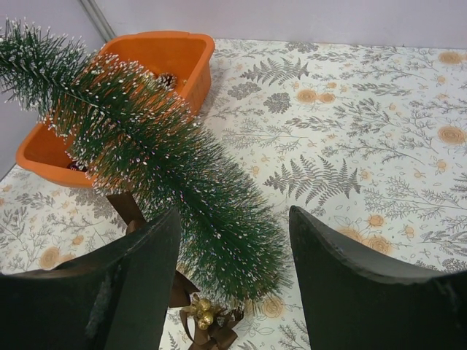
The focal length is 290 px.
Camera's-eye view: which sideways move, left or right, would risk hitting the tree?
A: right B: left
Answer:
B: left
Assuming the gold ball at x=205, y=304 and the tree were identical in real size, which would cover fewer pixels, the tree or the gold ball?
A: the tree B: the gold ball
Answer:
B: the gold ball
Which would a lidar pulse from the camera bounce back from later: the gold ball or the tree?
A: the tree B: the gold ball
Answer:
B: the gold ball
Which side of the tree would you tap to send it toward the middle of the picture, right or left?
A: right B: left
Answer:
B: left
